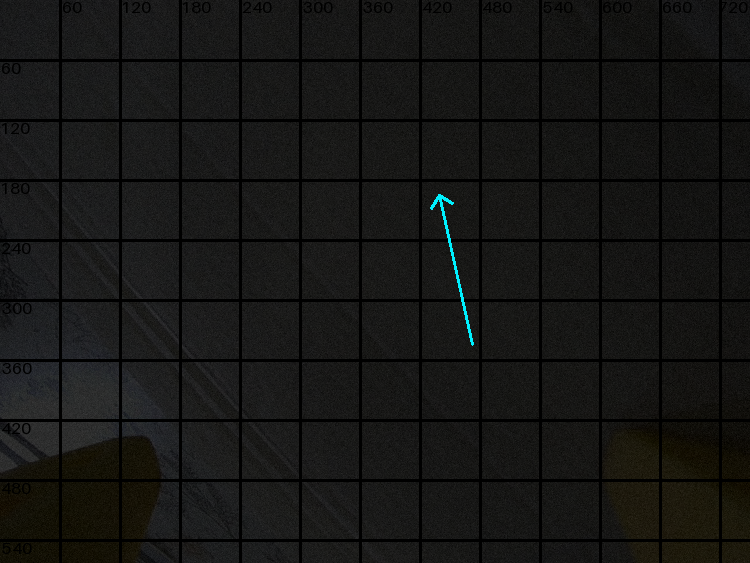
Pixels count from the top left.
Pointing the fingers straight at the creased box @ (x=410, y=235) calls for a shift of 0.6 centimetres right and 4.0 centimetres up.
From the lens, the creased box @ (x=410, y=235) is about 9.6 centimetres away.
